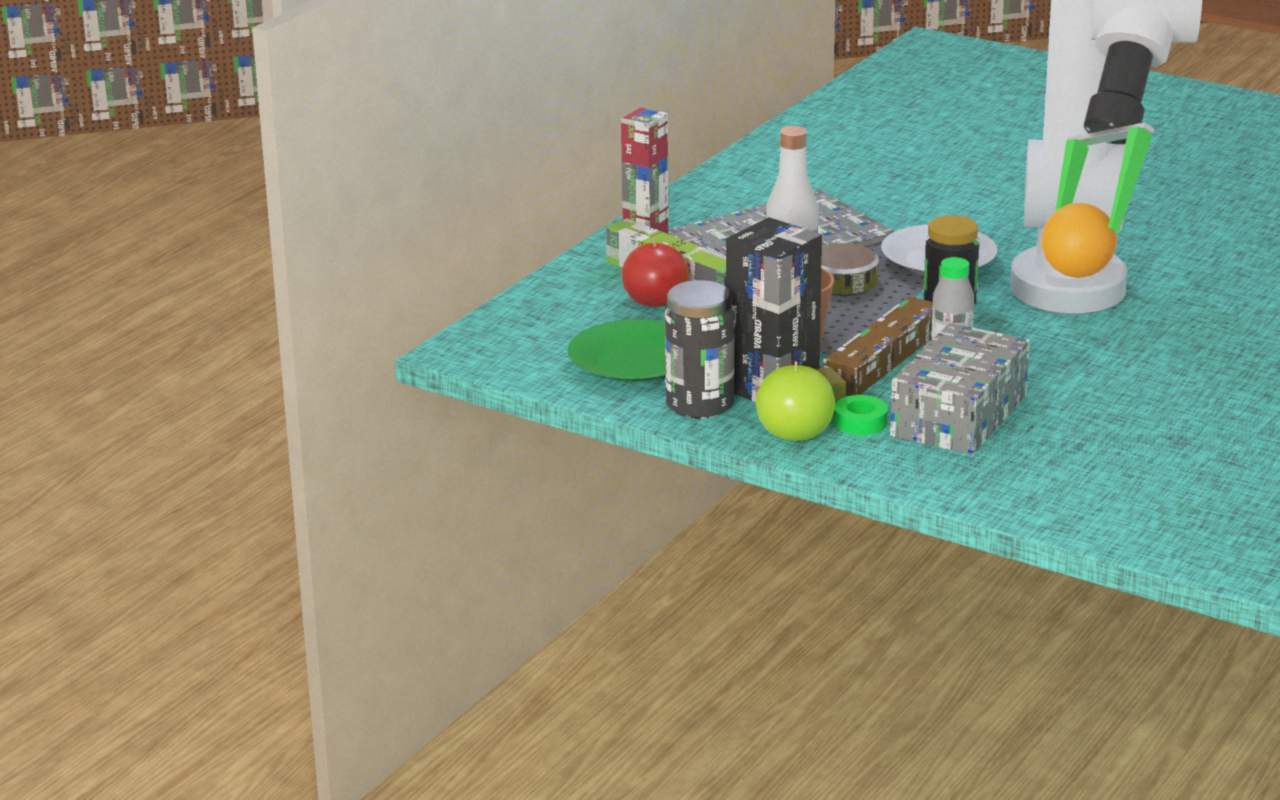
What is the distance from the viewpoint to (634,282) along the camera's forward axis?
3.112 metres

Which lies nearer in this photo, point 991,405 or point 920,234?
point 991,405

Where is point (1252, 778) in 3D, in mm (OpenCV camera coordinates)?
(804, 497, 3477)

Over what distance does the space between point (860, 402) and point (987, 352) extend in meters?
0.148

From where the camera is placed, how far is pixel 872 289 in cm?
318.3

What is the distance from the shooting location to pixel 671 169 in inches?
148.50

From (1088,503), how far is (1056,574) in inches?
48.79

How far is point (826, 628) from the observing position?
12.517 ft

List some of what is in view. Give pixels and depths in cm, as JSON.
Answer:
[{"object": "box", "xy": [773, 300], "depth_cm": 285.3}, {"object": "jar", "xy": [699, 349], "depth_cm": 285.0}]

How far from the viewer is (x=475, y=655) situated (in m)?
3.627

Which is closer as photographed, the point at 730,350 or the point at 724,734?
the point at 730,350

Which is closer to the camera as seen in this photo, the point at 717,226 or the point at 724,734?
the point at 717,226

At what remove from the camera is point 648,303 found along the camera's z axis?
10.251 ft

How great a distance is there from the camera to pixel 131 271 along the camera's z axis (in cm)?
494.6

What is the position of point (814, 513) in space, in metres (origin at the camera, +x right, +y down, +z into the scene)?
(0.271, 0.176, 4.110)

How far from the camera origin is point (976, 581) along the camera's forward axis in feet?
12.875

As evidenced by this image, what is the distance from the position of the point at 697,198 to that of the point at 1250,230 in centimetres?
70.3

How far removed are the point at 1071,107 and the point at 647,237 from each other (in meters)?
0.536
